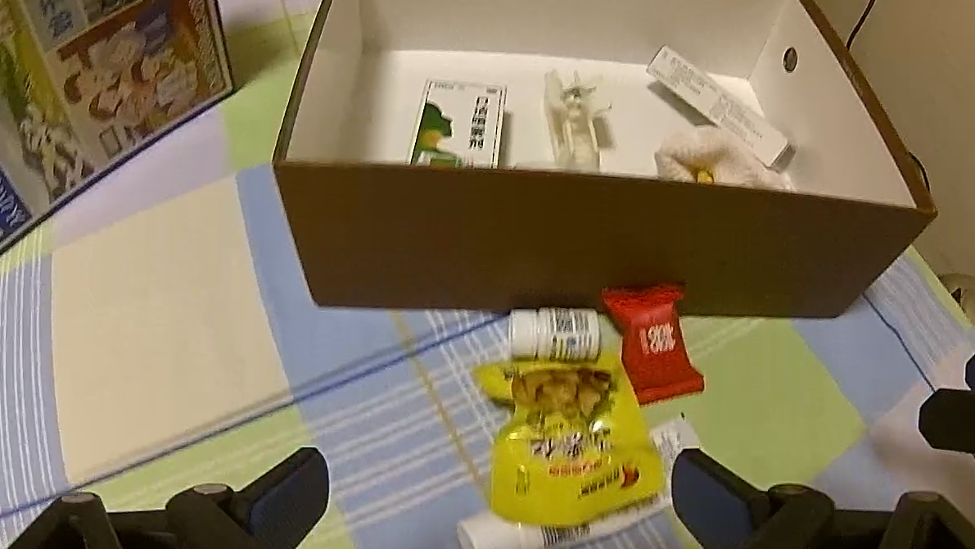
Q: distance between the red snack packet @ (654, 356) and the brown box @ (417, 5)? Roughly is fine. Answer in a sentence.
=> The distance separating the red snack packet @ (654, 356) and the brown box @ (417, 5) is roughly 31 centimetres.
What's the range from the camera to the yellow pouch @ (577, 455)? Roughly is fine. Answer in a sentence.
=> From the lens, the yellow pouch @ (577, 455) is about 28 centimetres away.
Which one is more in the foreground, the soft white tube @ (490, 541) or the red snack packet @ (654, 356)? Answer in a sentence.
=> Comparing the soft white tube @ (490, 541) and the red snack packet @ (654, 356), the smaller distance from the camera belongs to the soft white tube.
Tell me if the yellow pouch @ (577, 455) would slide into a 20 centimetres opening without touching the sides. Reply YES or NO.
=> YES
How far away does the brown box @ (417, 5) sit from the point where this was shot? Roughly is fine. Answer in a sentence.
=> The estimated depth of the brown box @ (417, 5) from the camera is 43 centimetres.
